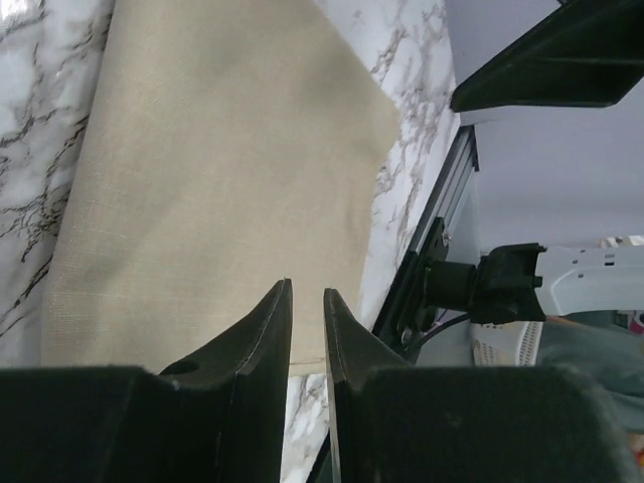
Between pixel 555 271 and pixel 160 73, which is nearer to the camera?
pixel 160 73

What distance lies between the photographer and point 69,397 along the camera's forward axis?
0.032 m

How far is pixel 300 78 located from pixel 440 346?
1.647 feet

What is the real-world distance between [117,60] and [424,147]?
0.402 metres

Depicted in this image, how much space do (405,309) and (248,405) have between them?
0.421 m

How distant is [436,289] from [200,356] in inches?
17.55

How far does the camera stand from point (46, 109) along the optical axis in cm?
14.7

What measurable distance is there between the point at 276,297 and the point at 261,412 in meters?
0.052

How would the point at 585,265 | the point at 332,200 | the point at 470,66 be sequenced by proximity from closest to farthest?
1. the point at 332,200
2. the point at 585,265
3. the point at 470,66

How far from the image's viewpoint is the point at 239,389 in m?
0.059

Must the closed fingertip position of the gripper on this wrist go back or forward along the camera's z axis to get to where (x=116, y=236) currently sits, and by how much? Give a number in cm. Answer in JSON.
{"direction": "forward", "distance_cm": 2.5}

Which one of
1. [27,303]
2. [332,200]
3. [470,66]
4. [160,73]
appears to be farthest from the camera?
[470,66]

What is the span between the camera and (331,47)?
11.84 inches

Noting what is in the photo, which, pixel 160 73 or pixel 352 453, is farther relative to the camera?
pixel 160 73

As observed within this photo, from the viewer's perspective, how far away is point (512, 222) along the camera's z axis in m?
0.777

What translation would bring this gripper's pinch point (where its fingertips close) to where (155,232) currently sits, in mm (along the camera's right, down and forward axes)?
(-76, -25, 41)

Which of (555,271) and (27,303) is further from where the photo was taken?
(555,271)

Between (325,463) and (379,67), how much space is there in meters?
0.374

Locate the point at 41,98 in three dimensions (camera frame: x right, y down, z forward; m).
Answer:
(-0.106, -0.055, 0.145)

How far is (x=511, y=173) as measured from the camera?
70.2 cm

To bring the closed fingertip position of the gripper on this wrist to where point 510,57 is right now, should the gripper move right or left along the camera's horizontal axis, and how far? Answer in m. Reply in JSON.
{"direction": "right", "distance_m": 0.083}

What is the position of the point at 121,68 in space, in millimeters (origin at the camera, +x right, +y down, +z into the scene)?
(-88, -77, 169)

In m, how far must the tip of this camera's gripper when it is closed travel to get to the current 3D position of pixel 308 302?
0.158

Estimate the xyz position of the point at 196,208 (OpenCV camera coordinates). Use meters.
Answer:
(-0.068, -0.020, 0.209)

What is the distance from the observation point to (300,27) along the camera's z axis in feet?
0.882

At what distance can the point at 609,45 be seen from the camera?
158mm

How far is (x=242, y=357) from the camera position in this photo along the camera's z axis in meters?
0.080
